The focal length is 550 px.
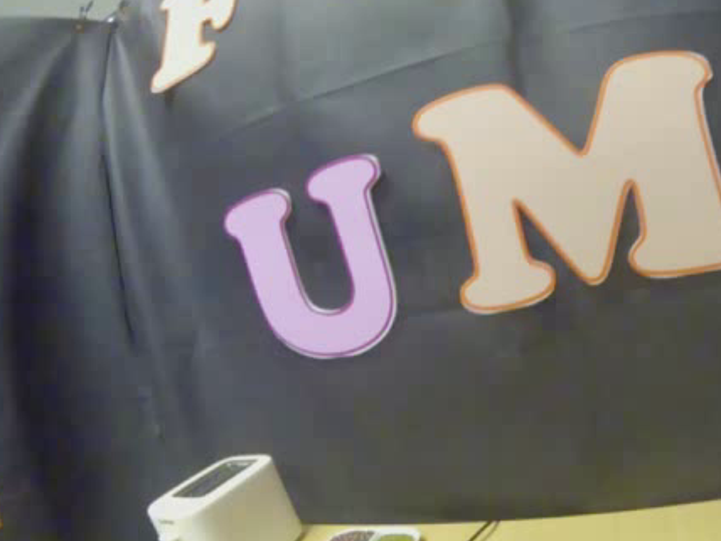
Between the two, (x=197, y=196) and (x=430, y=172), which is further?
(x=197, y=196)

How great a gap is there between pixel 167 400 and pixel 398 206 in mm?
558

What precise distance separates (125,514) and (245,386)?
13.44 inches

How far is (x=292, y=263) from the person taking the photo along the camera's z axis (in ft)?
2.598

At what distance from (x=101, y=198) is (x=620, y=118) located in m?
0.866

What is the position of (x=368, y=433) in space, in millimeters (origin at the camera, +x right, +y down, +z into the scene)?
(5, 269, 766)

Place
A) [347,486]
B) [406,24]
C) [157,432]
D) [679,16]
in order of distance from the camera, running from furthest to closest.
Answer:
[157,432] → [347,486] → [406,24] → [679,16]

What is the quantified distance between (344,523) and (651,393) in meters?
0.550

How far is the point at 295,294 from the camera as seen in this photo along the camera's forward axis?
0.794 meters

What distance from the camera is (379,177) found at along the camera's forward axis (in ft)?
2.362

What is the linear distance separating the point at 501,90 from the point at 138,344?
749 mm

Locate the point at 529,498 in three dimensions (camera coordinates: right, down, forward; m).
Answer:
(0.226, 0.356, 0.661)

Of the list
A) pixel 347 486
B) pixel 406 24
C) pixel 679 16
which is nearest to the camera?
pixel 679 16

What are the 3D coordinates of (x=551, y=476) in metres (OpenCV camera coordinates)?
(0.250, 0.311, 0.643)

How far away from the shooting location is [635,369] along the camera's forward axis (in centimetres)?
58.3

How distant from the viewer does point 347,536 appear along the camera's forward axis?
27.78 inches

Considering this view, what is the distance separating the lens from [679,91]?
20.99 inches

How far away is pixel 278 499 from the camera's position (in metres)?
0.753

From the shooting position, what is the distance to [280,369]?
0.822m

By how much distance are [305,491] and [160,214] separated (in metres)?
0.588

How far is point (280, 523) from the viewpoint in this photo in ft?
2.420

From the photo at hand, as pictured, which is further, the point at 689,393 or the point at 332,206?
the point at 332,206

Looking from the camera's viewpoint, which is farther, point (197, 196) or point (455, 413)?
point (197, 196)
